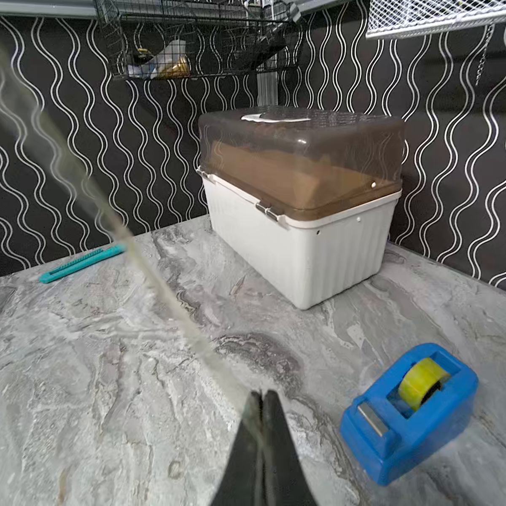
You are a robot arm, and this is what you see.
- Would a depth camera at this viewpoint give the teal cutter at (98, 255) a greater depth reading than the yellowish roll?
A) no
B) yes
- B
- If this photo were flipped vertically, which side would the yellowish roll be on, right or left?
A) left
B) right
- B
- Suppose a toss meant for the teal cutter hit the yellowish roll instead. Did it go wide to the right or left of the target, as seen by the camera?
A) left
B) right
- B
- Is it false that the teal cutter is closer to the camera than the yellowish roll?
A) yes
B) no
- A
